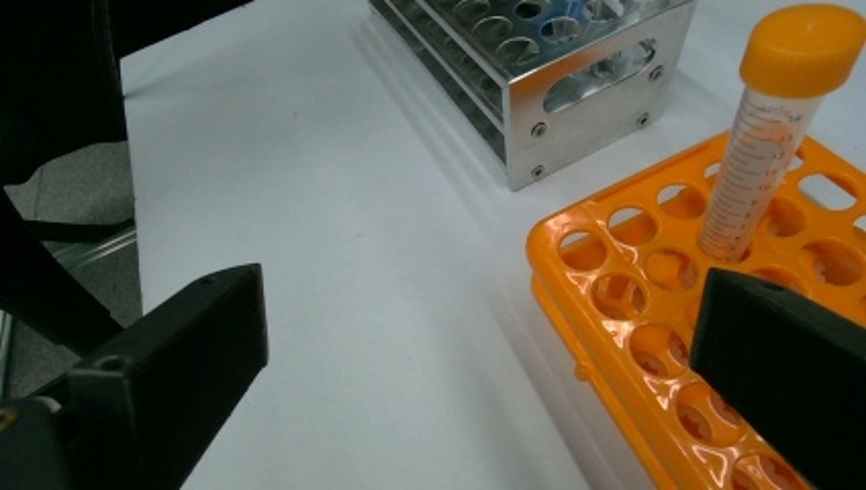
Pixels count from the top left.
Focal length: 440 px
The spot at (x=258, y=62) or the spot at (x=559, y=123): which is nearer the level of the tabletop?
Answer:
the spot at (x=258, y=62)
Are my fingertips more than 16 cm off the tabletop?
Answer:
no
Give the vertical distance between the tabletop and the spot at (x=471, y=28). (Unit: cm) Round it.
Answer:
7 cm
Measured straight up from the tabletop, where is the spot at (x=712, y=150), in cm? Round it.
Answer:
5 cm
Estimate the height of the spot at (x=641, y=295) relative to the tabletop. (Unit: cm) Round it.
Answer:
5 cm
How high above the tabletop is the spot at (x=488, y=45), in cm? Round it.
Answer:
7 cm
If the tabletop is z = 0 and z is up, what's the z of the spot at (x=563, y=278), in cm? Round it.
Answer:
5 cm
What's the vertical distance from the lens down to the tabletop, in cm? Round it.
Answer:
20 cm
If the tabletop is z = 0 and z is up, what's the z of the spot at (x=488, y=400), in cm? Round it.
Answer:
0 cm
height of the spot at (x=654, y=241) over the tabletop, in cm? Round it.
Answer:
5 cm
